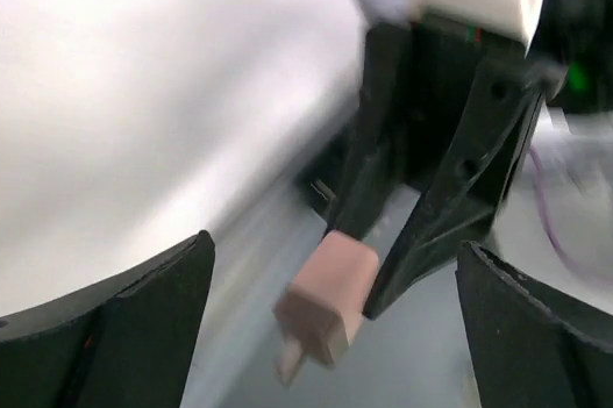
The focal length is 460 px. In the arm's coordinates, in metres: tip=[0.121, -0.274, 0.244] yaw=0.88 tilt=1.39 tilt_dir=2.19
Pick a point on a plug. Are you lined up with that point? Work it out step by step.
Plug: at (320, 307)
Spot straight below the gripper: (28, 297)
Gap right in the image: about 0.021 m
Gap up in the image: about -0.015 m
Image right, in the arm's axes = (cos(yaw), sin(yaw)) = (cos(0.88), sin(0.88)) = (0.637, 0.771)
Image up, in the arm's axes = (-sin(yaw), cos(yaw)) = (-0.771, 0.637)
Move = gap right * image right + gap up * image up = 0.021 * (0.637, 0.771) + (-0.015) * (-0.771, 0.637) = (0.025, 0.007) m
Goal = tip + move = (0.121, -0.274) + (0.025, 0.007) = (0.146, -0.267) m
Distance to move = sqrt(0.025^2 + 0.007^2) = 0.026 m
Lined up (within 0.02 m)? 0.026 >= 0.02, so no
